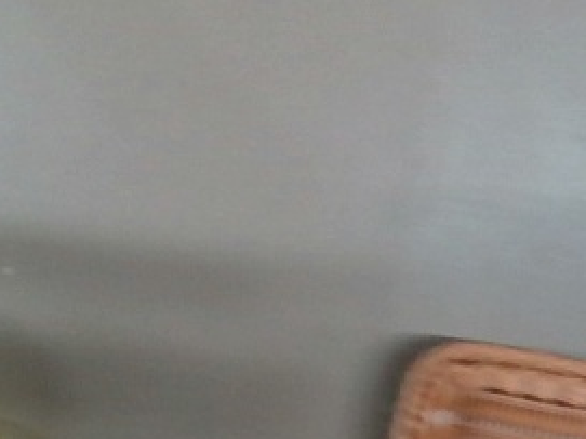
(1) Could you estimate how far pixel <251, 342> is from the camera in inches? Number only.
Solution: 20.8
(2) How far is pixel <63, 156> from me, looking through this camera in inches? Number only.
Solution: 21.4
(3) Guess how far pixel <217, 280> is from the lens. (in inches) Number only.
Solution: 20.9
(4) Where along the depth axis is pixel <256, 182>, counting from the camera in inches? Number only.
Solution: 20.8
